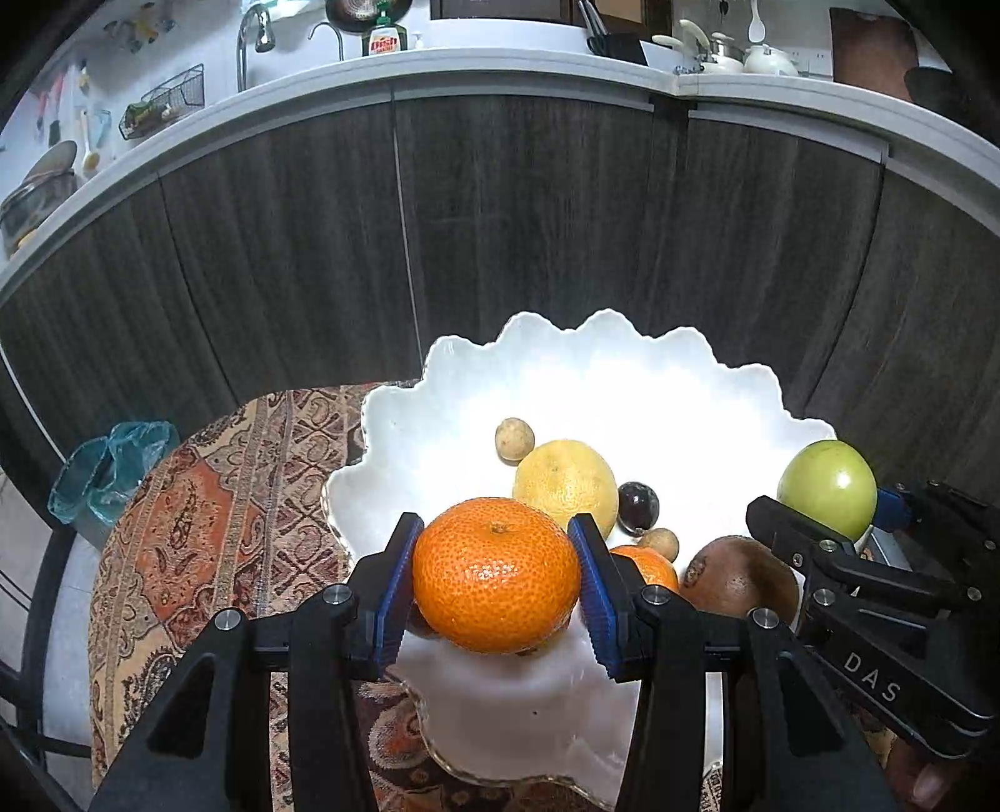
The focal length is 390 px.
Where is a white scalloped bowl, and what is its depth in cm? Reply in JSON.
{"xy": [699, 430], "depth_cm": 24.0}
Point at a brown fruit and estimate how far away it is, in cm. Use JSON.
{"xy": [734, 576], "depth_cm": 13.4}
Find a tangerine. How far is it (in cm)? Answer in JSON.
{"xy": [494, 568], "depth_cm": 8.7}
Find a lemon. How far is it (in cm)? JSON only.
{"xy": [564, 478], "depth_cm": 17.2}
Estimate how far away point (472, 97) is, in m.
0.390
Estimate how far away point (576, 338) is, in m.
0.265
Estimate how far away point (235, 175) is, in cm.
38.2
